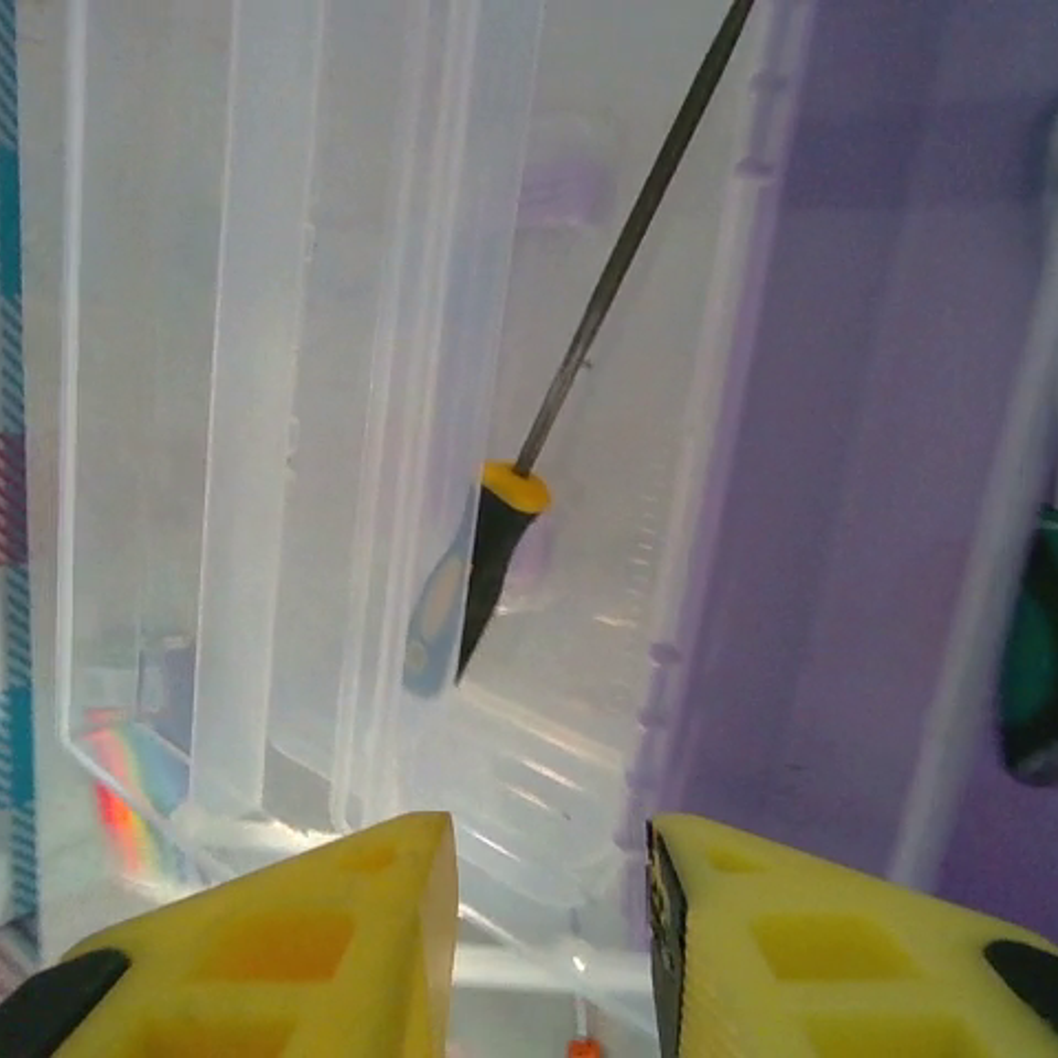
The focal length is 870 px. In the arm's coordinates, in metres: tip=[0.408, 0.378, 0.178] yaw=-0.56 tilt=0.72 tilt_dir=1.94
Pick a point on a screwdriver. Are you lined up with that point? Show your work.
Screwdriver: pixel (514, 497)
Where the gripper would land if lowered vertically: (906, 633)
Offset right in the picture ≈ -0.062 m
Offset up in the picture ≈ 0.038 m
Picture right, in the arm's axes = (cos(yaw), sin(yaw)) = (cos(-0.56), sin(-0.56)) = (0.847, -0.531)
Picture up, in the arm's axes = (-sin(yaw), cos(yaw)) = (0.531, 0.847)
Move = offset right * picture right + offset up * picture up = -0.062 * (0.847, -0.531) + 0.038 * (0.531, 0.847) = (-0.032, 0.065) m
Goal = tip + move = (0.408, 0.378) + (-0.032, 0.065) = (0.376, 0.443) m
Distance to move = sqrt((-0.032)^2 + 0.065^2) = 0.072 m
Lined up (within 0.02 m)? 0.072 >= 0.02, so no
